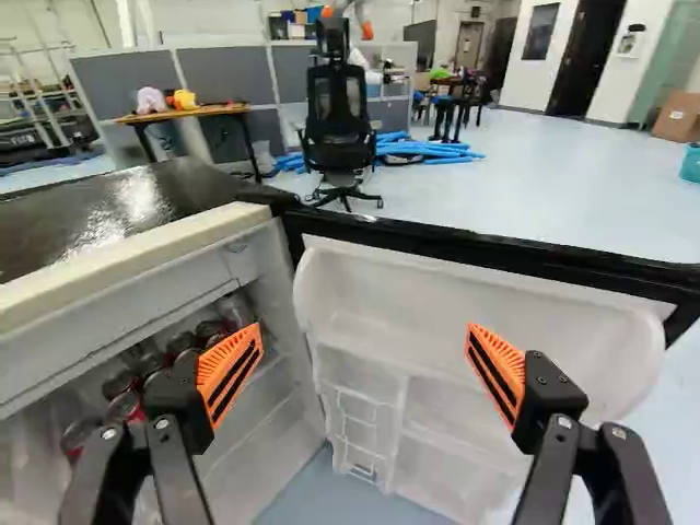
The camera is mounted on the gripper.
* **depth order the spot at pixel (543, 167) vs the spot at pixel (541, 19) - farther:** The spot at pixel (541, 19).
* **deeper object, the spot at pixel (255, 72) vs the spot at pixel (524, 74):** The spot at pixel (524, 74).
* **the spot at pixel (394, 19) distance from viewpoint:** 6.79 m.
